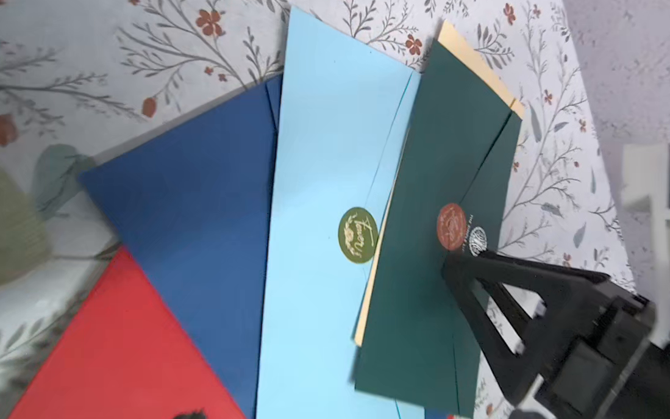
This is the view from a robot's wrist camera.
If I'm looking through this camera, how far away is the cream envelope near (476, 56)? Around 30.0 centimeters
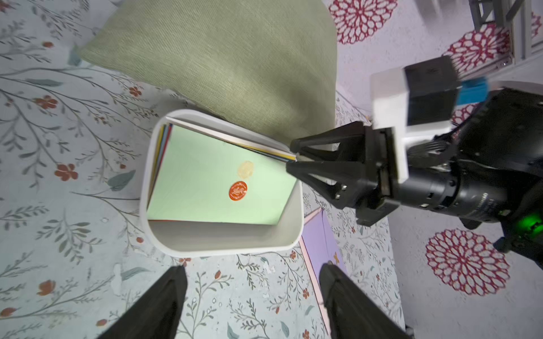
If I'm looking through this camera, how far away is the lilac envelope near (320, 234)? Around 43.5 centimeters
